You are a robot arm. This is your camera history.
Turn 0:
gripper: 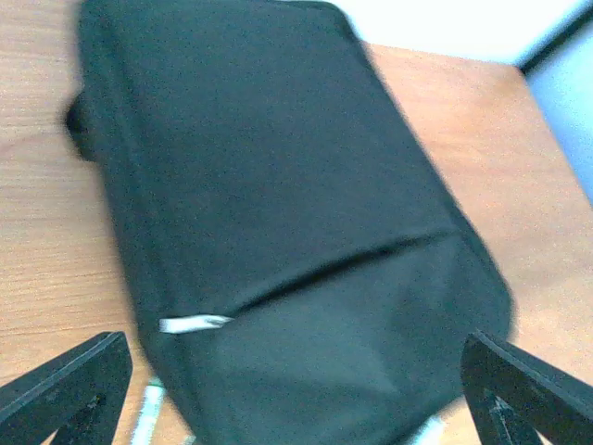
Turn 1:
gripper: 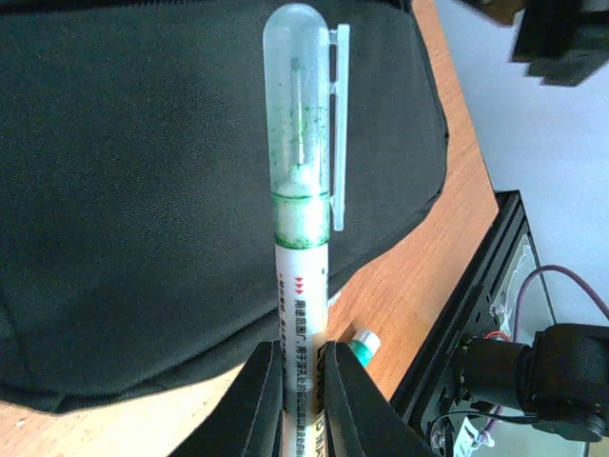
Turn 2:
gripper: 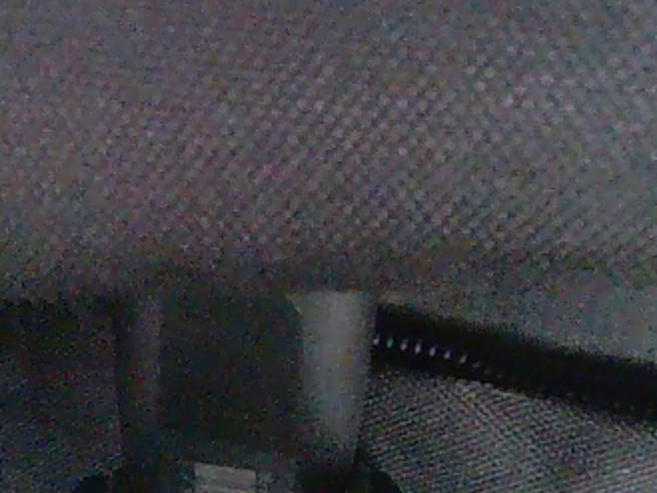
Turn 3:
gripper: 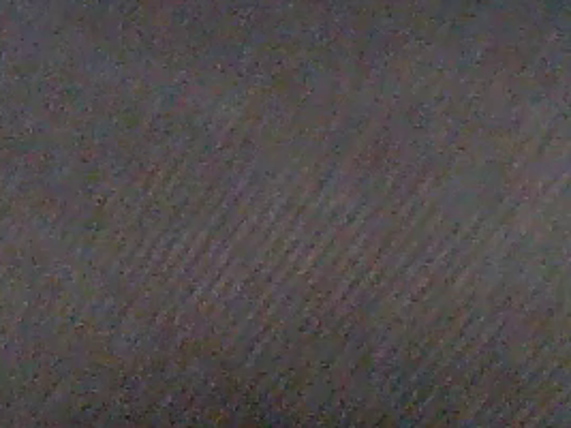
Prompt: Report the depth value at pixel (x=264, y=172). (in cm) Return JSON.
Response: {"answer_cm": 7.2}

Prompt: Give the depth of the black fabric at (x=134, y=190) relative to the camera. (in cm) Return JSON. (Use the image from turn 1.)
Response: {"answer_cm": 11.2}

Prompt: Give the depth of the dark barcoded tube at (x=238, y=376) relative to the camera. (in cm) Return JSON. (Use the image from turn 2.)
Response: {"answer_cm": 7.2}

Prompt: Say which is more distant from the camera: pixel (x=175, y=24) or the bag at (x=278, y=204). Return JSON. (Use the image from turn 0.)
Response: {"answer": "pixel (x=175, y=24)"}

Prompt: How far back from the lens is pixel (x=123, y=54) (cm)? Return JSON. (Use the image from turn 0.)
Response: {"answer_cm": 28.3}

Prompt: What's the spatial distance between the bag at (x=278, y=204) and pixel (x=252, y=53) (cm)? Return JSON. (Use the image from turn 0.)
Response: {"answer_cm": 15.3}

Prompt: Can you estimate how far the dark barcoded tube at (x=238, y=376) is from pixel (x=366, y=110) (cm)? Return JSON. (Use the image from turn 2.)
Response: {"answer_cm": 2.7}

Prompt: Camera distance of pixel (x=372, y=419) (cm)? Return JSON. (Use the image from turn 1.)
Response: {"answer_cm": 6.0}

